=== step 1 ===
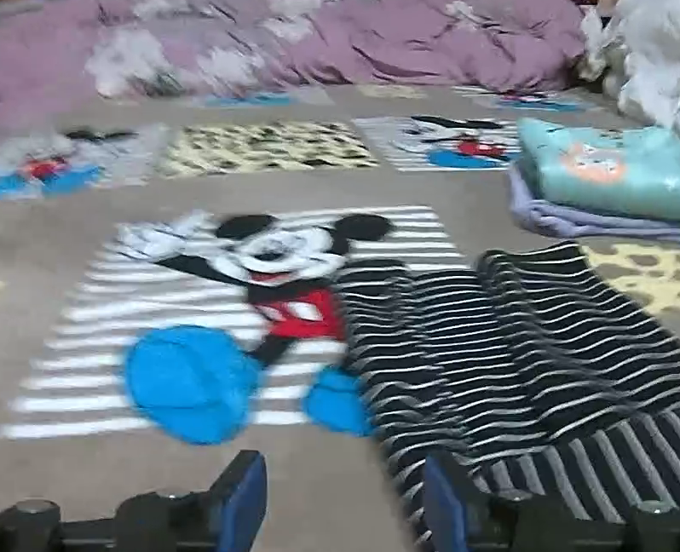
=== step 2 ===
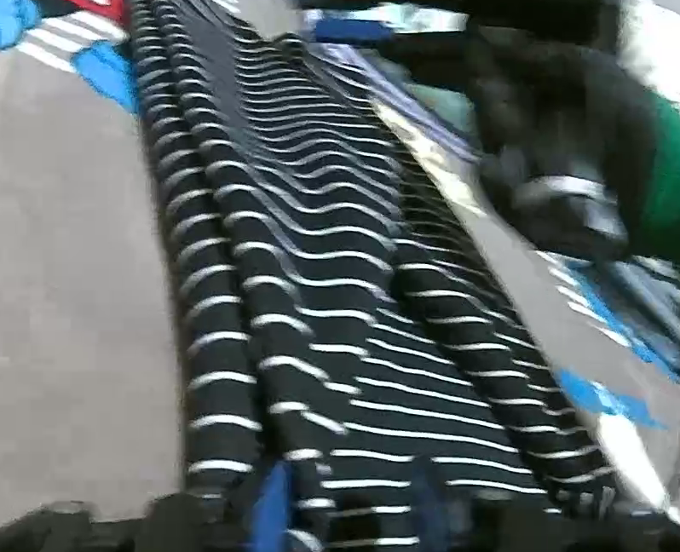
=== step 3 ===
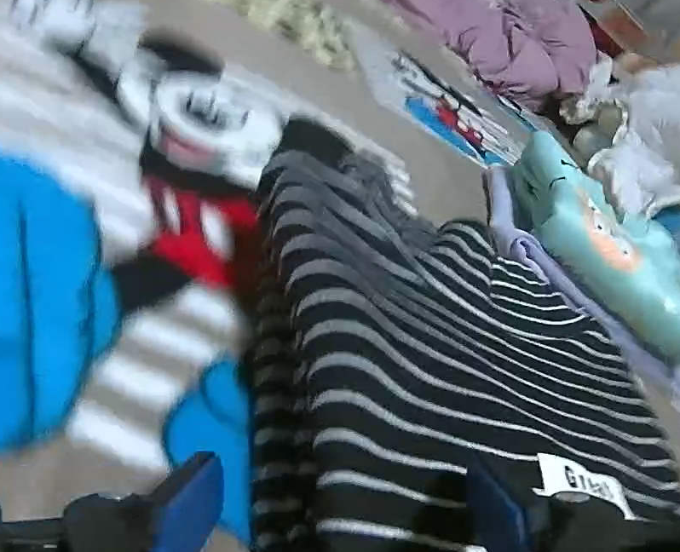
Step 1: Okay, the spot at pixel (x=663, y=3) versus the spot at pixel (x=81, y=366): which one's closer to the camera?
The spot at pixel (x=81, y=366) is in front.

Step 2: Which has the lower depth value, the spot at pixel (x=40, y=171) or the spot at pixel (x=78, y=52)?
The nearer one is the spot at pixel (x=40, y=171).

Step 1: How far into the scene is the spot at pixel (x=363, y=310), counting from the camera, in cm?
41.0 cm, roughly.

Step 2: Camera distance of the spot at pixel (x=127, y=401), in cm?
14.7 cm, roughly.

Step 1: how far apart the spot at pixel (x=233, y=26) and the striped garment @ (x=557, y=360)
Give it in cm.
Looks like 137.8 cm.

